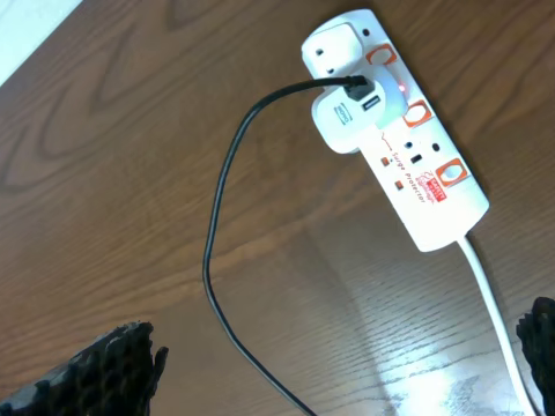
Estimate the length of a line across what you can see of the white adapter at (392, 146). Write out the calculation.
True span ≈ 20.4 cm
Endpoints: (318, 28), (452, 241)
Span in pixels = √((452 - 318)² + (241 - 28)²) = 252 px
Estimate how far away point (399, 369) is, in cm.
34.6
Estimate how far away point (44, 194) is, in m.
0.468
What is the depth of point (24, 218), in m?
0.483
